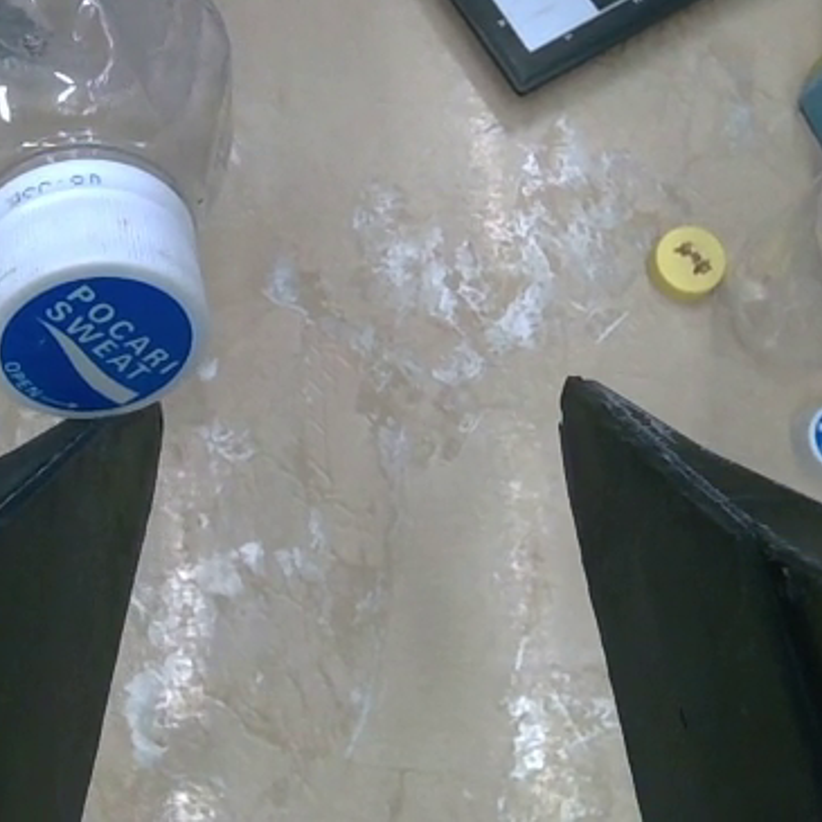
Question: Suppose the camera faces due south. Is the yellow cap near column 688, row 260 on the east or west side of the bottle near column 52, row 77?
Answer: West.

Question: Would it be wrong to deny that the yellow cap near column 688, row 260 is to the right of the bottle near column 52, row 77, from the camera's perspective?
Answer: Yes.

Question: If the photo were rotated a quarter turn counterclockwise, would the white cap near column 91, row 314 end up nearer the bottom or top?
Answer: Bottom.

